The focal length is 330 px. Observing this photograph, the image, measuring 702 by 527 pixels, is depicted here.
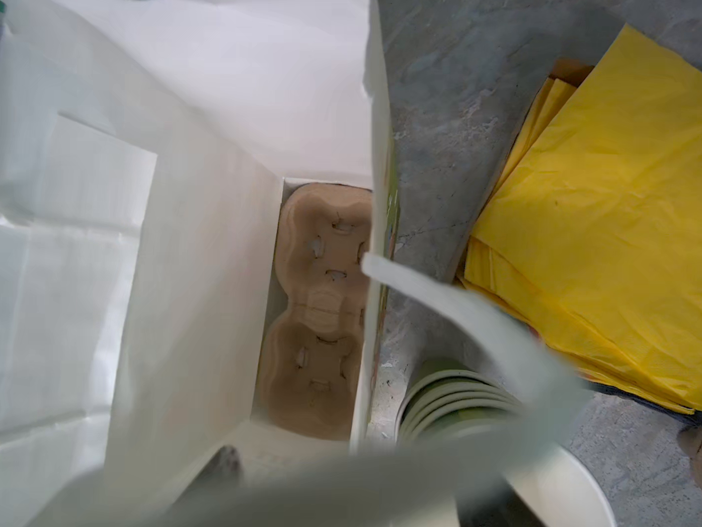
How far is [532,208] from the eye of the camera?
0.294 m

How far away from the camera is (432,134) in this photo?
1.155 ft

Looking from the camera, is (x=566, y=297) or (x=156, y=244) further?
(x=566, y=297)

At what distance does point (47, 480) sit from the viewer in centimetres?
13.3

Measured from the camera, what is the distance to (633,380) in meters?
0.271

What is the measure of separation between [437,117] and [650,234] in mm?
207

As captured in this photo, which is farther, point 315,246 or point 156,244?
point 315,246

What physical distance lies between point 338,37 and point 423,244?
256 mm

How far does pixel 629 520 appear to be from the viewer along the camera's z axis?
0.310m

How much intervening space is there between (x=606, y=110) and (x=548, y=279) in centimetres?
13.6

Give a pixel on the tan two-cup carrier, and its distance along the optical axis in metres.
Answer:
[319, 308], 0.302 metres

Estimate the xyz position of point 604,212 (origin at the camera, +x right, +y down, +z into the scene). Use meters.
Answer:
(0.208, -0.039, 0.284)

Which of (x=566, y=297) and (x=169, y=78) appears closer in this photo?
(x=169, y=78)

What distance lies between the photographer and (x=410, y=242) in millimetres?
348

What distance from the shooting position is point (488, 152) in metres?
0.344

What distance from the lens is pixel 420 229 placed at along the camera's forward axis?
34.8 cm

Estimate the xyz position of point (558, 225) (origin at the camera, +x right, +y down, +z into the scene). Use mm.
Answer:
(174, -29, 289)

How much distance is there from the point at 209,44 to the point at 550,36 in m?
0.364
